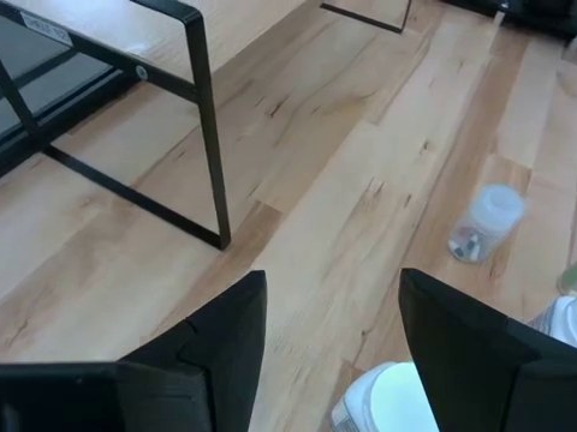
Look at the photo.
the depth at point (x=185, y=193)? In millimeters, please. Digits only.
Answer:
341
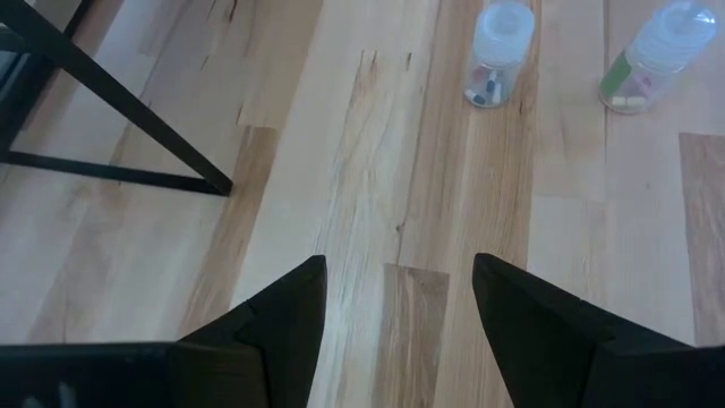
the depth at point (x=242, y=127)? In millimeters, please. Digits only.
Answer:
280
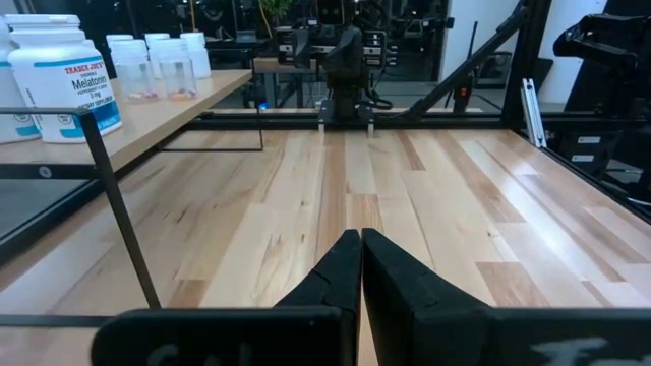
the depth at point (x=100, y=198)? In millimeters, please. Digits only.
Answer:
473
